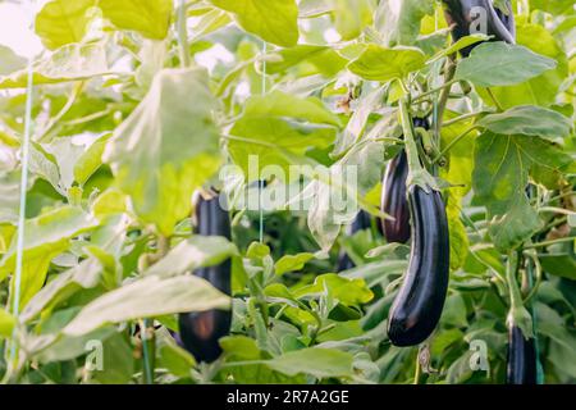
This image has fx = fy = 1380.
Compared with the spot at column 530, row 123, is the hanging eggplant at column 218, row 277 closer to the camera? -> Yep
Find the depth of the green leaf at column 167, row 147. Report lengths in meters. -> The depth of the green leaf at column 167, row 147 is 1.549 m.
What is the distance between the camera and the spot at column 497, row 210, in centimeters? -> Along the camera's viewing axis, the spot at column 497, row 210 is 221.2 cm out.
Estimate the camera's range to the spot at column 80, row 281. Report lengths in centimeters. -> From where the picture was taken, the spot at column 80, row 281 is about 166.7 cm away.
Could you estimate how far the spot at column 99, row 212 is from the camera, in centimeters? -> The spot at column 99, row 212 appears at a camera distance of 173.6 cm.
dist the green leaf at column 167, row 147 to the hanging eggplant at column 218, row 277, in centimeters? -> The straight-line distance between the green leaf at column 167, row 147 and the hanging eggplant at column 218, row 277 is 21.2 cm.
